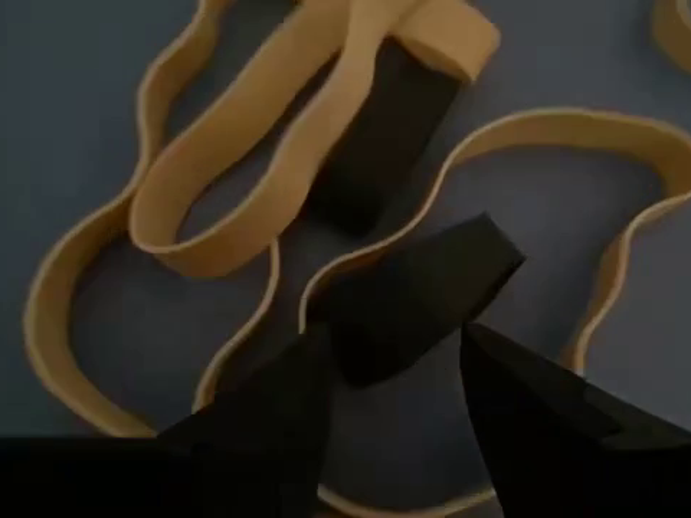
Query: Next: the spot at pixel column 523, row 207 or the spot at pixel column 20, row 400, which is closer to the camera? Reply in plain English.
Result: The spot at pixel column 20, row 400 is the nearer one.
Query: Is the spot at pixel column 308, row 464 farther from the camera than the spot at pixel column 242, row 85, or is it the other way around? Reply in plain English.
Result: Probably the spot at pixel column 242, row 85.
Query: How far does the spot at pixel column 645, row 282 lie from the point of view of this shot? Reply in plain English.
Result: It's about 14.2 cm away.
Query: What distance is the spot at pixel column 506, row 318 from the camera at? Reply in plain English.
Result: About 13.4 cm.
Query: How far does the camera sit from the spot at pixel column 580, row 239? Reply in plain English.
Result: About 14.3 cm from the camera.
